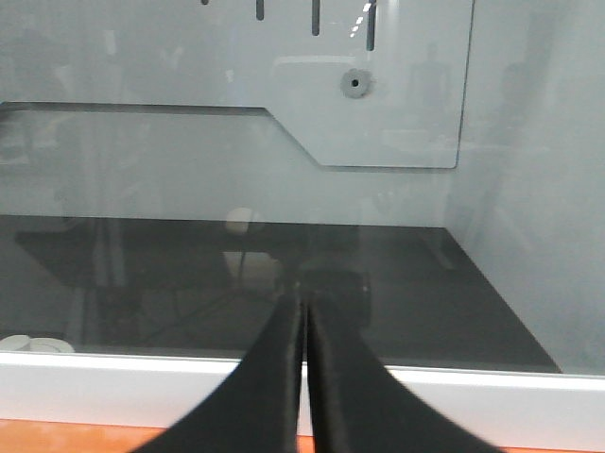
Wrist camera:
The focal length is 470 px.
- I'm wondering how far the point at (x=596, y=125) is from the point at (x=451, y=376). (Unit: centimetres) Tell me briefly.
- Roughly 46.0 cm in a straight line.
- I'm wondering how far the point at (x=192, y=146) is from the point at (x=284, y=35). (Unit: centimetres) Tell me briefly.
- Roughly 28.4 cm in a straight line.
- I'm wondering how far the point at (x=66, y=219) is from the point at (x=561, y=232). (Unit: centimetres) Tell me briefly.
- Roughly 91.8 cm in a straight line.
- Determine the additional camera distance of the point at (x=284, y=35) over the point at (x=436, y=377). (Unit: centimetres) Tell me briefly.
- The point at (x=284, y=35) is farther by 63.6 cm.
